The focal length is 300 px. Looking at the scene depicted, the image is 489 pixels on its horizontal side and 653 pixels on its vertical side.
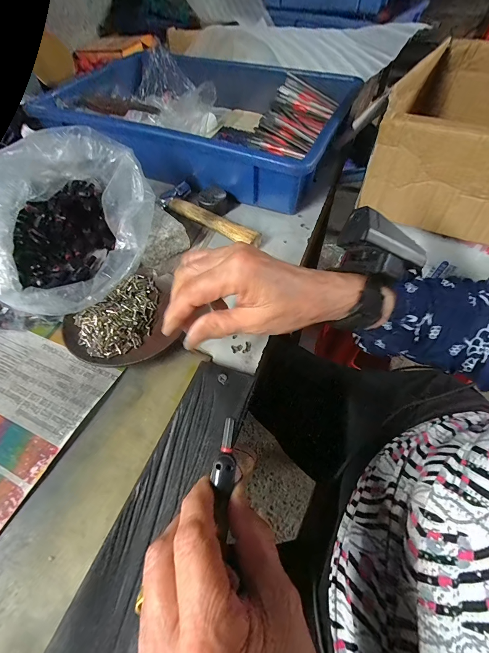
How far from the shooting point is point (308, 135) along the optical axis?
451 millimetres

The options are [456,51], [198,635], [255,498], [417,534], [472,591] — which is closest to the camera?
[198,635]

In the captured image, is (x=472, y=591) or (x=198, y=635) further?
(x=472, y=591)

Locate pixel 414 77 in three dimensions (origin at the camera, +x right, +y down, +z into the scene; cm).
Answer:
(24.0, -35.2, 42.2)

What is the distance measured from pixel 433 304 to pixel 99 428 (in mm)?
294

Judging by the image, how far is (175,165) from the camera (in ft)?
1.337

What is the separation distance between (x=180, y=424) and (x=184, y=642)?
12.6 centimetres

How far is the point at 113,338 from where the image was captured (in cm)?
26.5

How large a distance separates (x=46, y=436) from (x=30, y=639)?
0.115 m

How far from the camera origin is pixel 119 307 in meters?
0.287

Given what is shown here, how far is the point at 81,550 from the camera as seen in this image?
0.191 metres

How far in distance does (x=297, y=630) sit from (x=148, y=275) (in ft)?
0.953

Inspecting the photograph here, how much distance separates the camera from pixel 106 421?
23.9 cm

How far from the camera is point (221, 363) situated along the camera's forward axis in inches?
10.56

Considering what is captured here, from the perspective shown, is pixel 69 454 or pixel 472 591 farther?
pixel 69 454

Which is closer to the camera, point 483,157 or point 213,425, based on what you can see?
point 213,425

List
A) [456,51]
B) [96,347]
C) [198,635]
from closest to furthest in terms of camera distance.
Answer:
[198,635] < [96,347] < [456,51]

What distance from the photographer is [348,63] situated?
563 mm

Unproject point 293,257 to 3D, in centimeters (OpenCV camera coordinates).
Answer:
(5.7, -7.9, 34.5)

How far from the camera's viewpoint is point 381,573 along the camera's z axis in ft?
0.765

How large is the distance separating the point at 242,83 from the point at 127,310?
484 millimetres

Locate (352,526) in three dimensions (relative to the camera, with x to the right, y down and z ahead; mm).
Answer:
(98, 181, 271)

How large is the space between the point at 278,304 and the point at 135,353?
13.7cm
